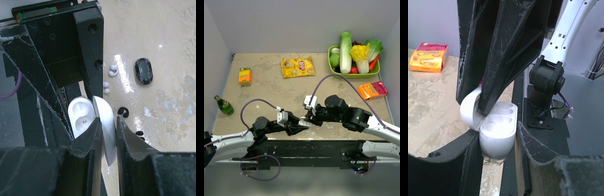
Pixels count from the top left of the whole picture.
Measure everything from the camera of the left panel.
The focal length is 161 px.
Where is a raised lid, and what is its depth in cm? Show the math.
Pixel: (108, 135)
Edges: (101, 98), (115, 160)
Apparent span = √((115 - 101)² + (160 - 98)²) = 64 px
Physical span ≈ 5.7 cm
Distance = focal length × physical span / apparent span = 161 × 5.7 / 64 = 14.3 cm
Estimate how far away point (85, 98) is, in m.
0.150
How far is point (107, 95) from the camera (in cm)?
39.0
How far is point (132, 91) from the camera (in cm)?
39.2
